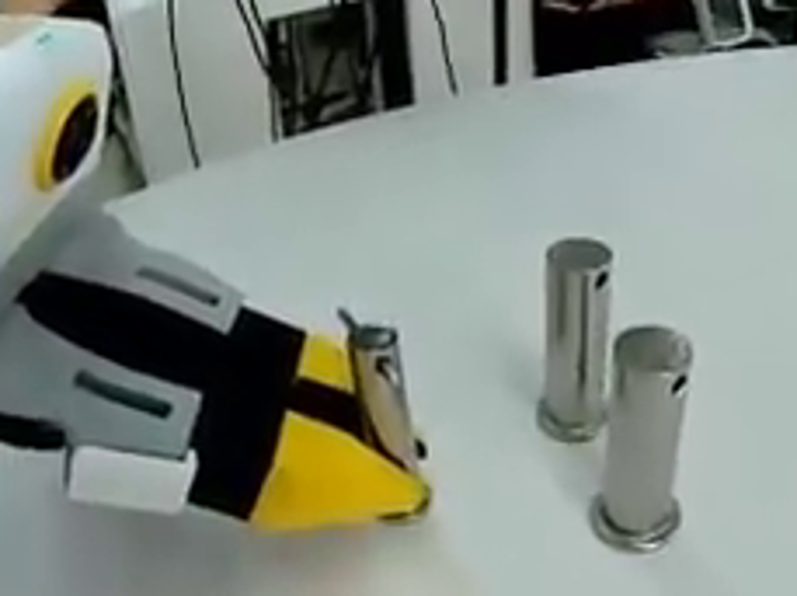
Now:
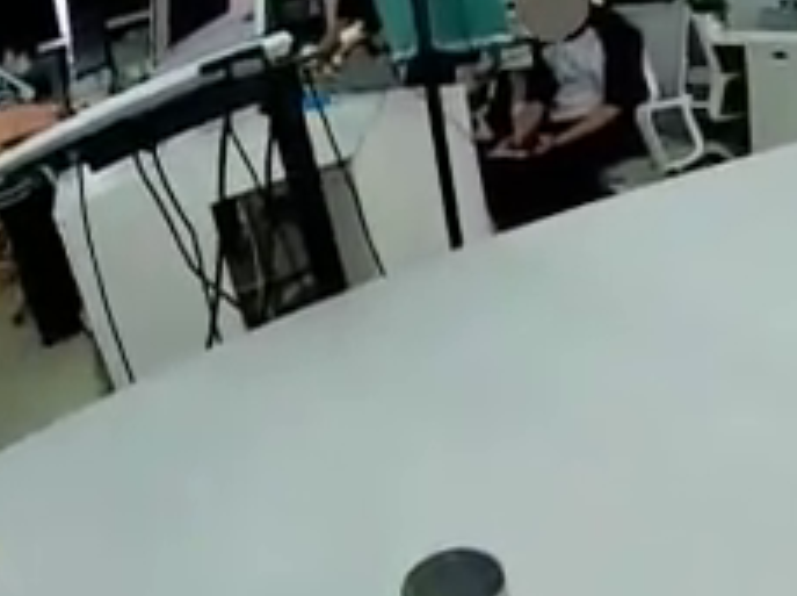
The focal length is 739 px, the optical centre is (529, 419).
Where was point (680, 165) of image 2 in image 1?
[728, 44]
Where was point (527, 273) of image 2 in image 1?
[583, 113]
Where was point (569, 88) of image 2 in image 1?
out of view
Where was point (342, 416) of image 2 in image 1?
[438, 191]
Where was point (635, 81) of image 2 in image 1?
out of view
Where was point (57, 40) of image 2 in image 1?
out of view
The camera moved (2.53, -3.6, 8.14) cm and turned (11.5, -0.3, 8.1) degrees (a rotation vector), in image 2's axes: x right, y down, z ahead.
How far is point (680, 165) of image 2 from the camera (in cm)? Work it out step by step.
Match in image 1: (728, 44)
Lens distortion: too large to triangulate
Estimated depth ≈ 232.0 cm
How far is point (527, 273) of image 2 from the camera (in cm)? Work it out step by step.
Match in image 1: (583, 113)
Lens distortion: too large to triangulate
Estimated depth ≈ 46.2 cm
